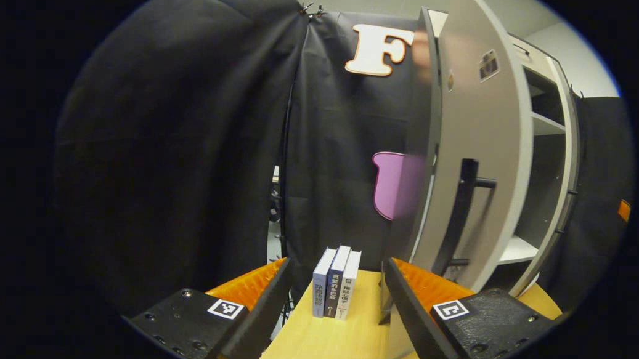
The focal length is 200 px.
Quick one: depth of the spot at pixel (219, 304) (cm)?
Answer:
7 cm.
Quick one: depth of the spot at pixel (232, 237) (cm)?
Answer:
59 cm.
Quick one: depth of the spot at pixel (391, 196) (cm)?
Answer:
68 cm.
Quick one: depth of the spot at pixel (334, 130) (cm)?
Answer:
69 cm.
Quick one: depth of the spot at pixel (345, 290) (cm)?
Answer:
44 cm.
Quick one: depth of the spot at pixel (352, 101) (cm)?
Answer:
66 cm.
